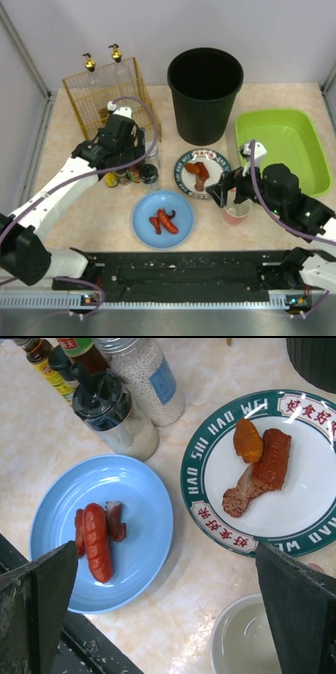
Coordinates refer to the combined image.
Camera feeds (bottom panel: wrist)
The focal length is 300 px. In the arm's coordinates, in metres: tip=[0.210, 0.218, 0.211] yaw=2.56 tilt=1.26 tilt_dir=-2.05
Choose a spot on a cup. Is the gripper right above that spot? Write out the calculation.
Cup: at (244, 640)
Spot straight below the gripper: (224, 591)
Gap right in the image ≈ 0.021 m
Gap up in the image ≈ -0.047 m
Image right, in the arm's axes = (cos(yaw), sin(yaw)) = (cos(2.56), sin(2.56)) = (-0.836, 0.549)
Image up, in the arm's axes = (-sin(yaw), cos(yaw)) = (-0.549, -0.836)
Move = gap right · image right + gap up · image up = 0.021 · (-0.836, 0.549) + (-0.047) · (-0.549, -0.836) = (0.008, 0.051) m
New position = tip + move = (0.210, 0.218) + (0.008, 0.051) = (0.218, 0.269) m
Distance to move = √(0.008² + 0.051²) = 0.052 m
Lined up (within 0.02 m)? 0.052 ≥ 0.02, so no
